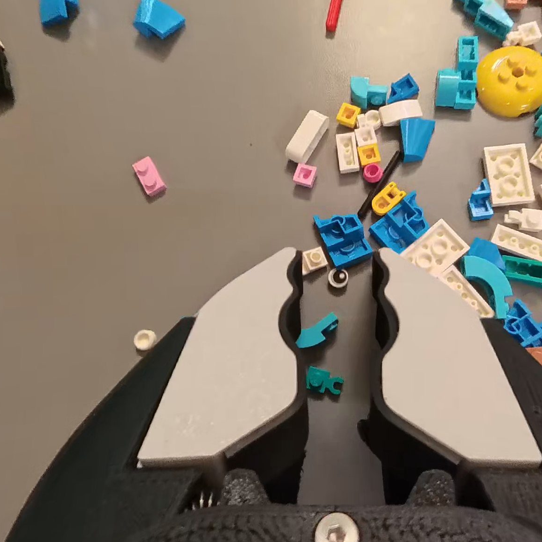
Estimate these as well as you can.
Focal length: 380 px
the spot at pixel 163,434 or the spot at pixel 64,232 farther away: the spot at pixel 64,232
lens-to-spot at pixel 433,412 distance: 6.6 cm
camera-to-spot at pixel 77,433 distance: 7.5 cm
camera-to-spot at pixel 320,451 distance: 13.8 cm
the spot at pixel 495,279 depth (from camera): 12.5 cm
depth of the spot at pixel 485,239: 13.1 cm
